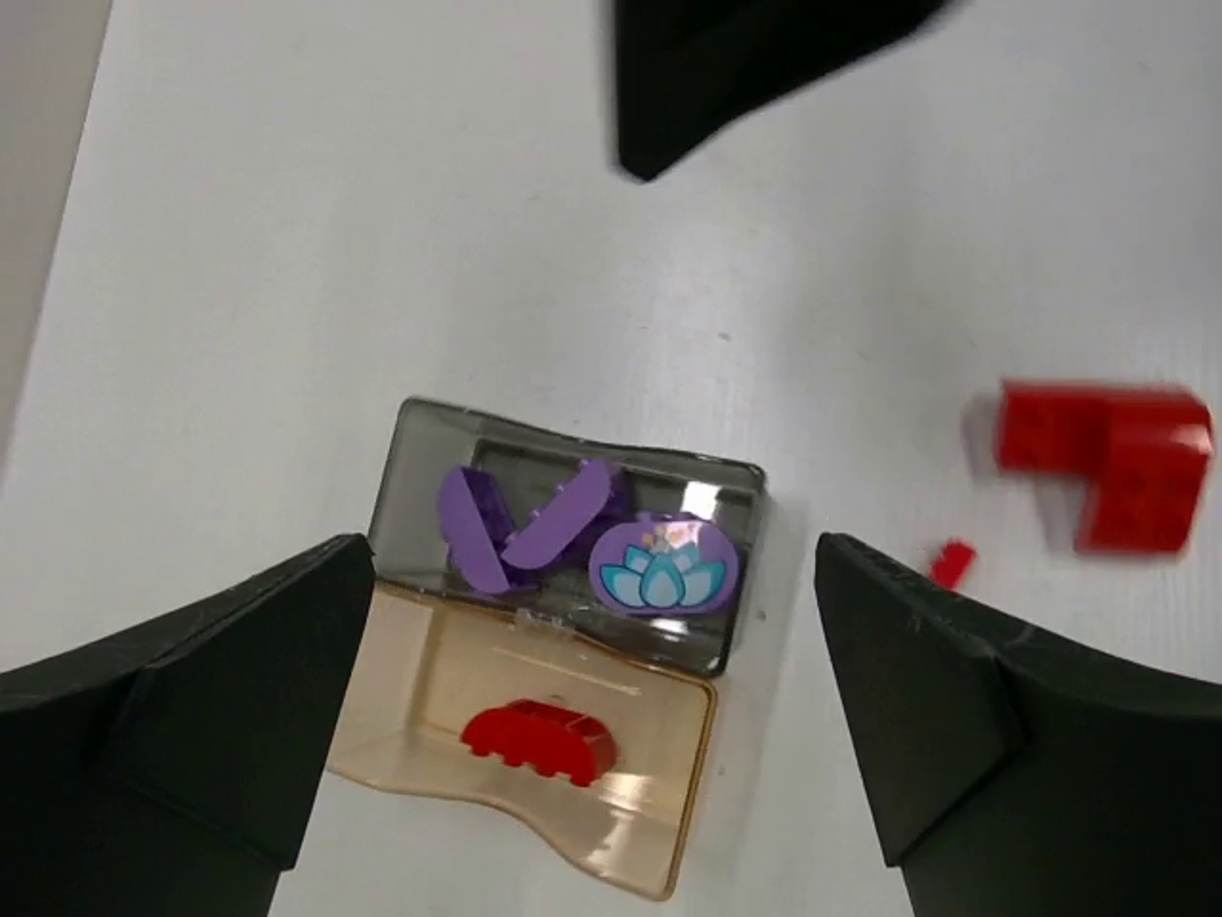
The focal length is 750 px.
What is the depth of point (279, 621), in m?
0.112
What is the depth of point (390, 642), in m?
0.379
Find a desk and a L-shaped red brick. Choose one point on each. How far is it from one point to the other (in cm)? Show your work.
Desk: pixel (382, 230), depth ~ 41.8 cm
L-shaped red brick: pixel (1108, 465), depth ~ 26.6 cm
Difference in the image plane ~ 33.5 cm
Depth difference = 41.8 - 26.6 = 15.2 cm
Total distance = sqrt(difference in the image plane**2 + depth difference**2) = sqrt(33.5**2 + 15.2**2) = 36.8 cm
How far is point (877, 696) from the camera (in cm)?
11.6
